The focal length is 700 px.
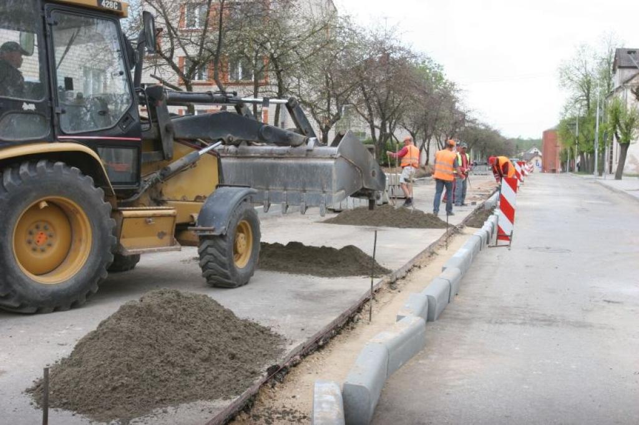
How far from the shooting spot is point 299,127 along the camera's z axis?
9453mm

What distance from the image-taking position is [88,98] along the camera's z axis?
6.70 metres

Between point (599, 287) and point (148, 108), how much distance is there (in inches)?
228

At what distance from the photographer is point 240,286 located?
25.8ft

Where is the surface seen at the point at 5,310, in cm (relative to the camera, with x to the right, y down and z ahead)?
(-275, 86, 617)

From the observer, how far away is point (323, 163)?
8898 millimetres

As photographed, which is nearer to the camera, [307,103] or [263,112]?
[263,112]

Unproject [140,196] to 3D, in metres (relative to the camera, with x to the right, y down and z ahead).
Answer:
(-1.90, -0.17, 7.47)

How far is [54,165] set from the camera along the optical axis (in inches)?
243

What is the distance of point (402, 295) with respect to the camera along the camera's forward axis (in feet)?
26.7

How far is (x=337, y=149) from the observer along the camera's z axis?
8922mm

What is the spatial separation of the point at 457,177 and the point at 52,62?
15.4 m

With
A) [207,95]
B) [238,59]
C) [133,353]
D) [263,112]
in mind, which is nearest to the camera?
[133,353]

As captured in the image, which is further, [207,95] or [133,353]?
[207,95]

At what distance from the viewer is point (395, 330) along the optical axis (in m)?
5.39

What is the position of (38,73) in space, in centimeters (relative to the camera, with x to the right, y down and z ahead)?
(-248, -123, 620)

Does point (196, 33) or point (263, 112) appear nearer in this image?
point (263, 112)

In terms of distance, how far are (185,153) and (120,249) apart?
1.68 m

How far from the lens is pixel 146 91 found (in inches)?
295

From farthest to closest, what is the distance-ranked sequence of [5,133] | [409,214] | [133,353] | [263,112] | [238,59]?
[238,59], [409,214], [263,112], [5,133], [133,353]

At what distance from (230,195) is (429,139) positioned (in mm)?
47437

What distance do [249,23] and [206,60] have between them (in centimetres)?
137

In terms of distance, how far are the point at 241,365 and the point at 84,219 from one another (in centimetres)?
249
